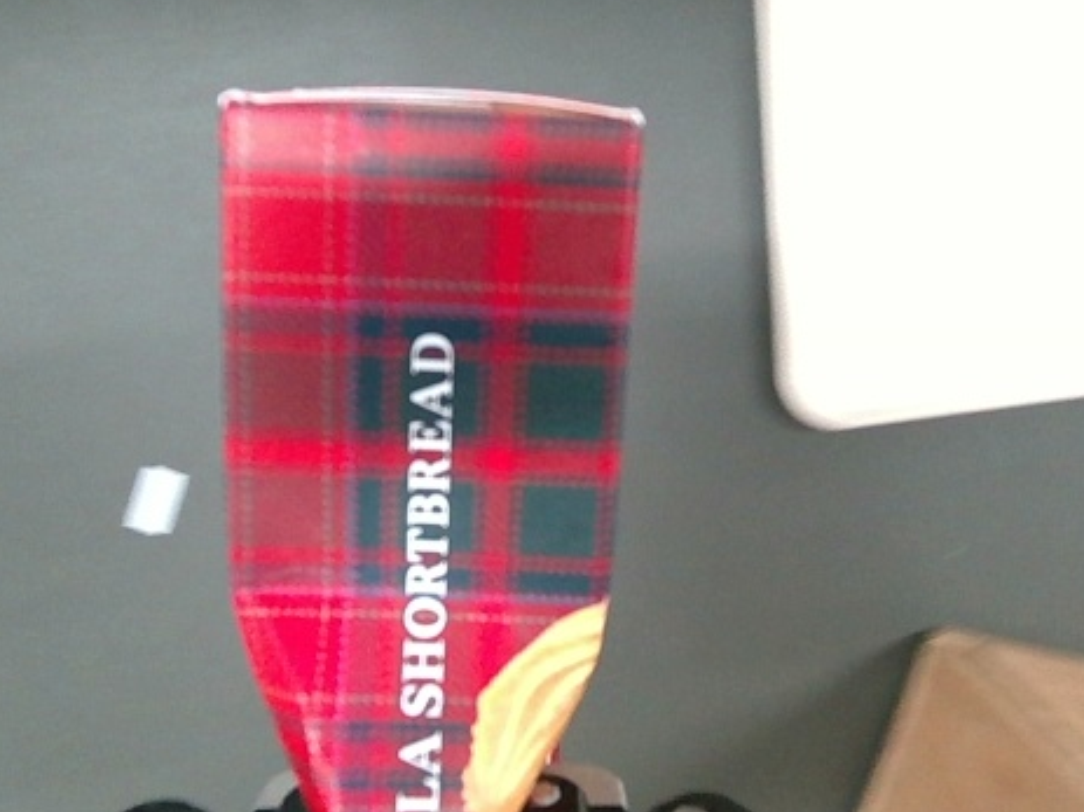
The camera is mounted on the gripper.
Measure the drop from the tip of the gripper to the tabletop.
32.3 cm
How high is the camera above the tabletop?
46.8 cm
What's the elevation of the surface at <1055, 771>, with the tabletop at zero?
12.4 cm
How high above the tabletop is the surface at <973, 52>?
0.0 cm
